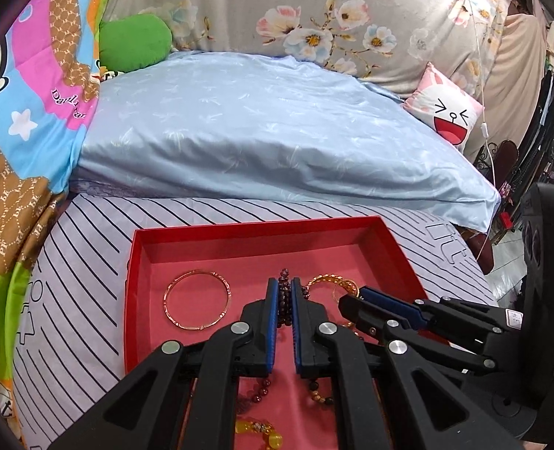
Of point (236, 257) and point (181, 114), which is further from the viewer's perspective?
point (181, 114)

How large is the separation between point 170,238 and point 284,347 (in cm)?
13.1

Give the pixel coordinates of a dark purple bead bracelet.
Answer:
[286,303]

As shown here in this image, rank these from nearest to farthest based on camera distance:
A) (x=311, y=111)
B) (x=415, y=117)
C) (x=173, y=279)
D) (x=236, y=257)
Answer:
(x=173, y=279), (x=236, y=257), (x=311, y=111), (x=415, y=117)

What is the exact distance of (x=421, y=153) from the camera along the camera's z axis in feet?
1.53

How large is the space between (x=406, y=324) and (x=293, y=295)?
7.1 cm

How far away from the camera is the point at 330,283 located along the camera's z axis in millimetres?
217

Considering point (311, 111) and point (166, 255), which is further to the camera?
point (311, 111)

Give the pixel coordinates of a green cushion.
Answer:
(136, 42)

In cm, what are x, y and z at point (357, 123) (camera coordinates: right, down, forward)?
(18.7, -24.0, 47.1)

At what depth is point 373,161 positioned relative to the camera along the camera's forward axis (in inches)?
14.42

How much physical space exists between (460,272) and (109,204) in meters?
0.51

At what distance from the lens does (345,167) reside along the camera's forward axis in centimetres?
35.5

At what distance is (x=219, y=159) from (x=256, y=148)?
0.185 ft

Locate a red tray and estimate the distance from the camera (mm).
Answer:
[254,229], 194 mm

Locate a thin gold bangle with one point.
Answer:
(196,299)

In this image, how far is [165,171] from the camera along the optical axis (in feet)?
0.99

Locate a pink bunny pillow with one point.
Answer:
[446, 108]

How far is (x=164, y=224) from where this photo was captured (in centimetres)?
22.6

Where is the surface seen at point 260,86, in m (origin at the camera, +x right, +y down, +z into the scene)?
(-0.046, -0.358, 0.508)

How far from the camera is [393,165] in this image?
382 millimetres

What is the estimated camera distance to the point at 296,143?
1.081 feet

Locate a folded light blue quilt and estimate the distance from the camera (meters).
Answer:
(276, 134), 0.335 meters
